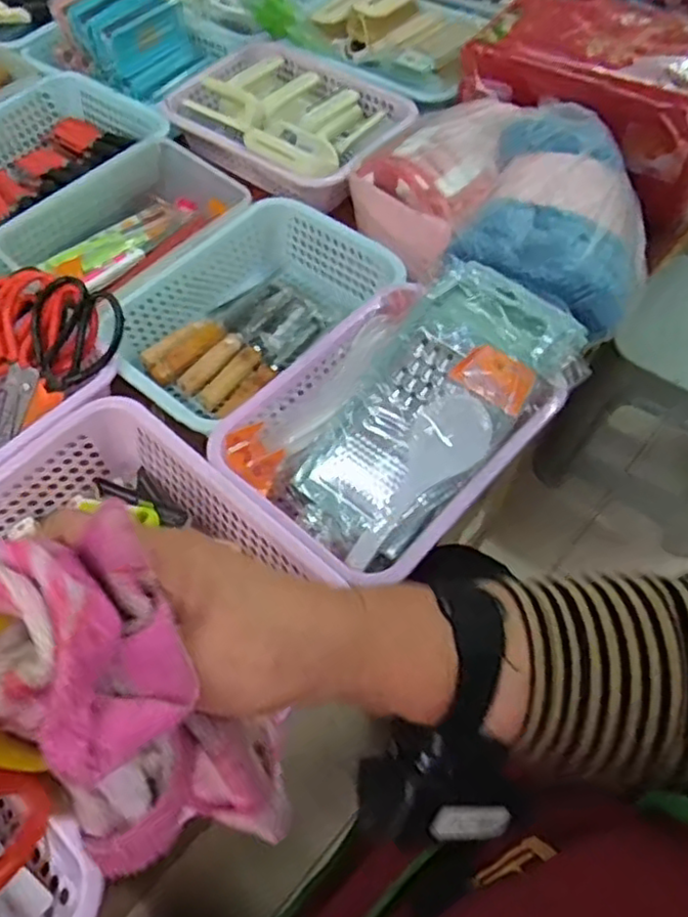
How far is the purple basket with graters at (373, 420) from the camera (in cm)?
65.6
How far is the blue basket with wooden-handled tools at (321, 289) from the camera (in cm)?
79.3
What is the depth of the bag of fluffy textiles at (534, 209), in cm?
77.1
